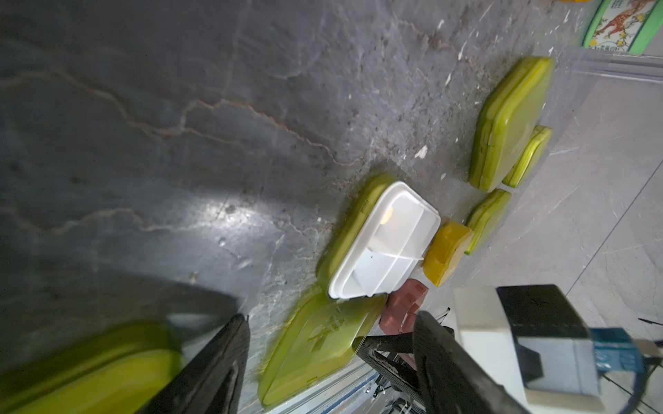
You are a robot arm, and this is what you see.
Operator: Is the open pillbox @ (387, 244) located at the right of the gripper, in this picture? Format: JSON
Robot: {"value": true}
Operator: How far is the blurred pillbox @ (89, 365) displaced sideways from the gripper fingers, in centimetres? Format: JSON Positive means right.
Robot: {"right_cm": -6.1}
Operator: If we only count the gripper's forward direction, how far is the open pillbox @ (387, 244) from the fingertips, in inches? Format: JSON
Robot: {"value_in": 1.5}
